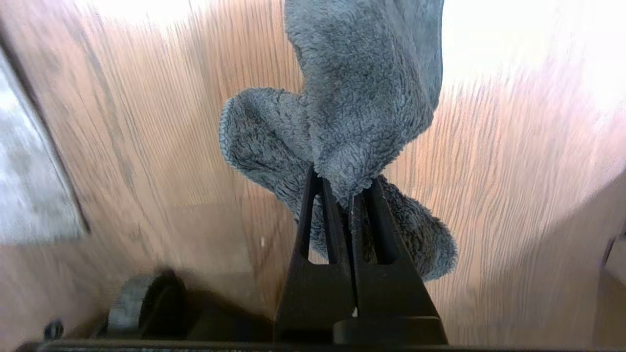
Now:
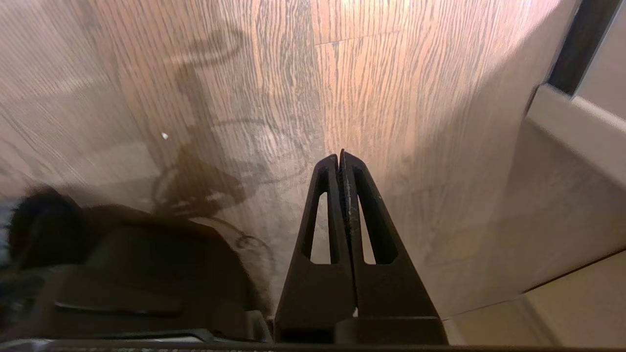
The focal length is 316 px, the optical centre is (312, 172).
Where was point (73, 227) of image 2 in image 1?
[179, 305]
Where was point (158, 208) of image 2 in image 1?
[243, 299]
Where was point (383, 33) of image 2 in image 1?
[450, 183]
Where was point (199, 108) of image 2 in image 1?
[293, 226]
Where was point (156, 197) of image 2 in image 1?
[243, 290]
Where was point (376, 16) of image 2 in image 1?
[445, 171]
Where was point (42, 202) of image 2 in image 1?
[165, 281]
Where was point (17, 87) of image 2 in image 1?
[177, 199]
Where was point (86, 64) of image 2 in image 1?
[223, 188]
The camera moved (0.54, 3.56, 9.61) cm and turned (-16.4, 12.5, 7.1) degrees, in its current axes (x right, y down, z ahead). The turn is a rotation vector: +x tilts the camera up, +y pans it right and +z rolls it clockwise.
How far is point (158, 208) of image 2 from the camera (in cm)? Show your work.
In image 1: (243, 299)
Lens distortion: small
Without the rotation = (243, 299) rotated by (16.4, -12.5, -7.1) degrees = (185, 219)
Disparity in x = 185 - 158 = 27 px
Pixels from centre = 185 - 312 = -127 px
Depth = (focal length * move right - pixels from centre * move ahead) / disparity = (316 * 0.54 - (-127) * 9.61) / 27 = (170.64 - (-1220.47)) / 27 = 1391.11 / 27 = 51.5 cm
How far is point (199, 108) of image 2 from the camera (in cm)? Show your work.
In image 1: (293, 226)
Lens distortion: small
Without the rotation = (293, 226) rotated by (16.4, -12.5, -7.1) degrees = (223, 141)
Disparity in y = 141 - 108 = 33 px
Pixels from centre = 141 - 172 = -31 px
Depth = (focal length * move down - pixels from centre * move ahead) / disparity = (316 * 3.56 - (-31) * 9.61) / 33 = (1124.96 - (-297.91)) / 33 = 1422.87 / 33 = 43.1 cm
